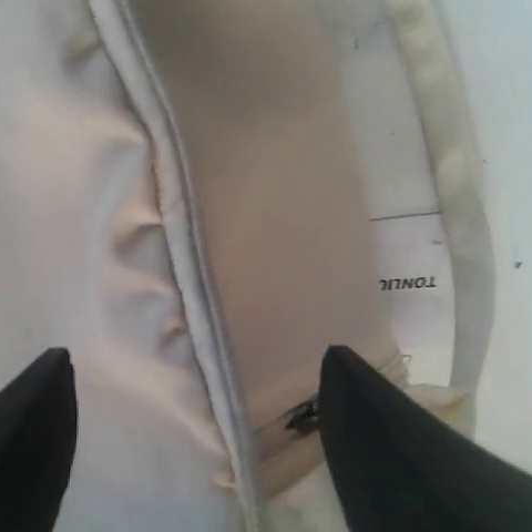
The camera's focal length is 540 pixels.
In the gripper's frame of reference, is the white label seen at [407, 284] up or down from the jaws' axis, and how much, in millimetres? down by 46
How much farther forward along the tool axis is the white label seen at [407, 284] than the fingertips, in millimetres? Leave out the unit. 153
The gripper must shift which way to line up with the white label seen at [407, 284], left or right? right
